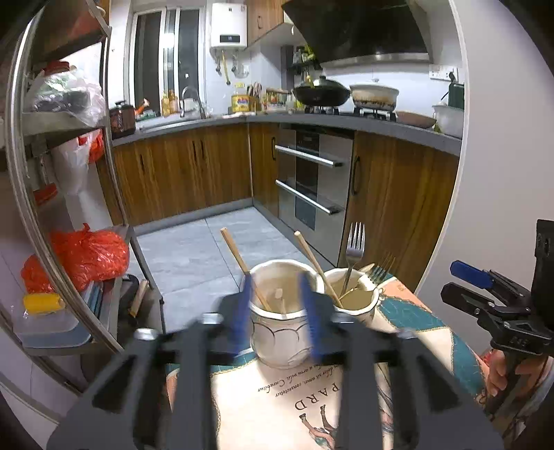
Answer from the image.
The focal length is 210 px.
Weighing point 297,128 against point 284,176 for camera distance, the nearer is point 297,128.
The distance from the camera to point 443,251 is 0.4 m.
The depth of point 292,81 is 1.6 m.
